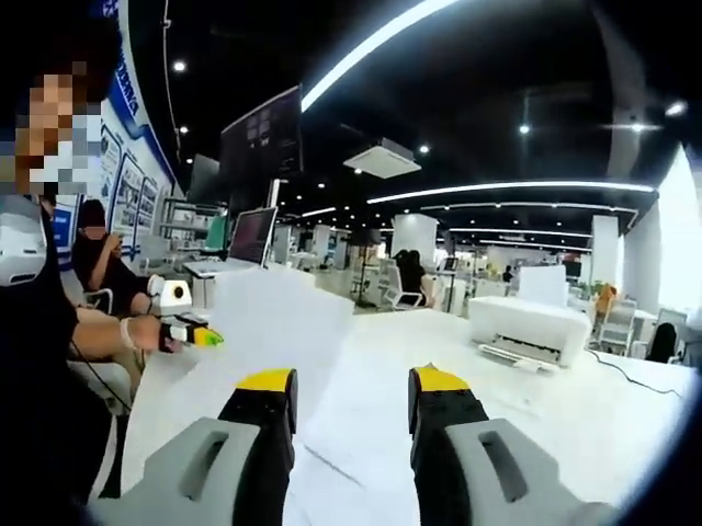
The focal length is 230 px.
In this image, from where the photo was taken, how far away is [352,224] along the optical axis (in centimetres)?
524.8

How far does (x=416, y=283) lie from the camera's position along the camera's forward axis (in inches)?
121.86

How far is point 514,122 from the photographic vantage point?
6.139ft

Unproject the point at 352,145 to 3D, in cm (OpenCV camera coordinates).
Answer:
(1.9, -195.2, 336.5)

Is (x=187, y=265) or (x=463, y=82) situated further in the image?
(x=463, y=82)

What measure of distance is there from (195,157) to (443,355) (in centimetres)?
183.2

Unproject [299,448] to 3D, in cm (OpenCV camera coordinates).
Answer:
(-6.3, 22.2, 21.1)

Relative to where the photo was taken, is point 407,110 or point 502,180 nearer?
point 407,110

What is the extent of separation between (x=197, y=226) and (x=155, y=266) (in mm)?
1657

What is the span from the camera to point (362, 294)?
191.60 inches

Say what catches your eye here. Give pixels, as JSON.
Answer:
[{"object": "raised sheet", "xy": [269, 318]}]

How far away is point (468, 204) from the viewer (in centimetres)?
476.3

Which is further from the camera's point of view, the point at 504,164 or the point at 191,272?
the point at 504,164

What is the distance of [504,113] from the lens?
1.814m

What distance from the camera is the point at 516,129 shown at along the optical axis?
1.994 meters

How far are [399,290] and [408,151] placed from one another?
2073mm

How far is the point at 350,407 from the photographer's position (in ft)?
1.051

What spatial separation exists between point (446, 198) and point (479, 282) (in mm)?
2170
